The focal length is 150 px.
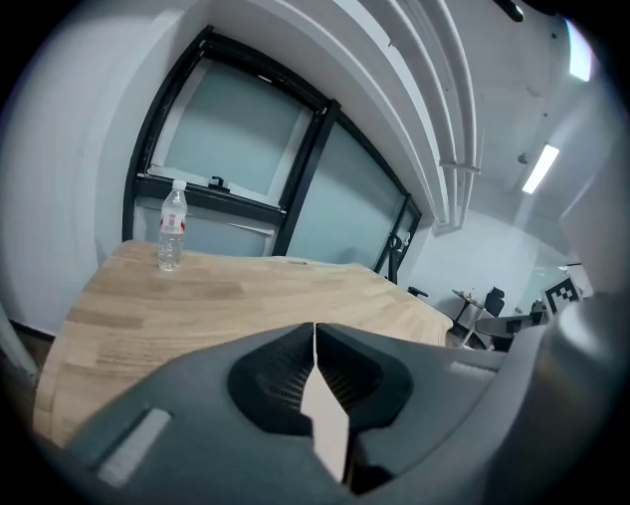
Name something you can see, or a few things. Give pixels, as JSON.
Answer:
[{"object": "bottle", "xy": [171, 227]}]

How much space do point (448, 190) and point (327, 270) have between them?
7.058ft

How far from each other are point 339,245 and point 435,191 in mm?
1754

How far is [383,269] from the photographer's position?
2.43 metres

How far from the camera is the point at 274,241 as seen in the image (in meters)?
1.05

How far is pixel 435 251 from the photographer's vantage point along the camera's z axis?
9.882ft

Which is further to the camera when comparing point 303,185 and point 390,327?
point 303,185

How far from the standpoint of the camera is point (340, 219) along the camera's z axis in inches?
55.03

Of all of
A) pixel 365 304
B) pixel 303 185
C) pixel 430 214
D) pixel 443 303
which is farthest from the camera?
pixel 443 303

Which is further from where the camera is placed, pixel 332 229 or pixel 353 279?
pixel 332 229

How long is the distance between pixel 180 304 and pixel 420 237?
3286mm

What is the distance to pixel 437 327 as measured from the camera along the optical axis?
546 millimetres

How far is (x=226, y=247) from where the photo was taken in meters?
0.88

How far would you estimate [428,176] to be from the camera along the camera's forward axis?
1.51 metres

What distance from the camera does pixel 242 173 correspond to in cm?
76.5

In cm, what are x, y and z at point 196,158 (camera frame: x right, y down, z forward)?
(-61.9, -48.8, 58.5)

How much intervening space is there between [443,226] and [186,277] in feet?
14.28

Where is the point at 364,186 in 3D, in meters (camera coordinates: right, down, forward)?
(0.506, -0.669, 1.412)
